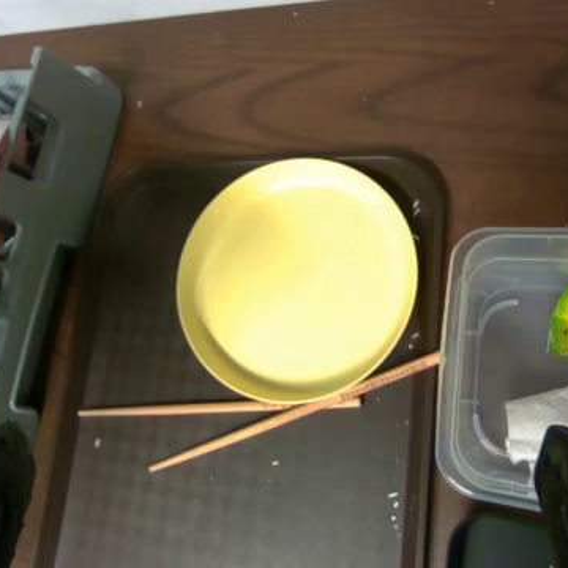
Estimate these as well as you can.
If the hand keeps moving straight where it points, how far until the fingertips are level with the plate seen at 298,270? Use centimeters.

29.1

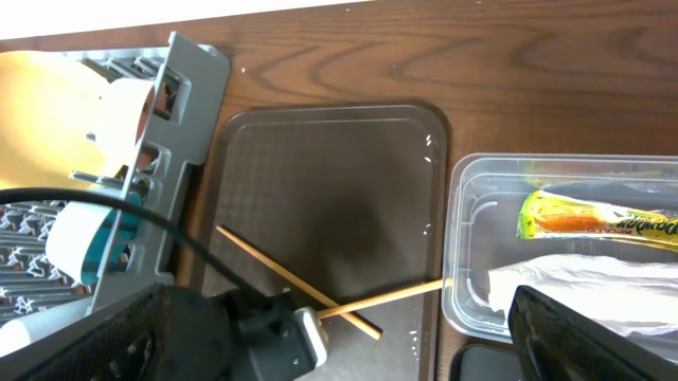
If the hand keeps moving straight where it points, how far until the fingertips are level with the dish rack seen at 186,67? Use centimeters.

37.9

